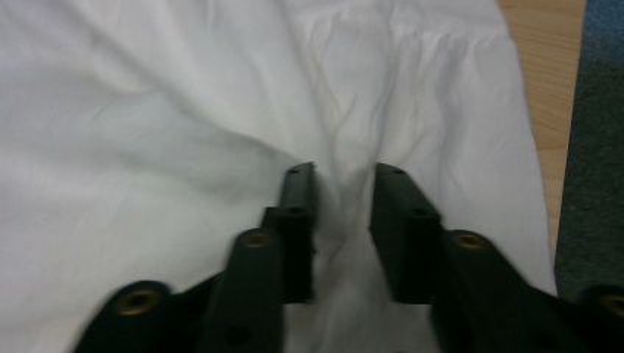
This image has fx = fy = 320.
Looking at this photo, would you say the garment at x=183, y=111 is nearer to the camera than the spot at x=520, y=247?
No.
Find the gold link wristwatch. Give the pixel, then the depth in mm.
I can't spot any gold link wristwatch.
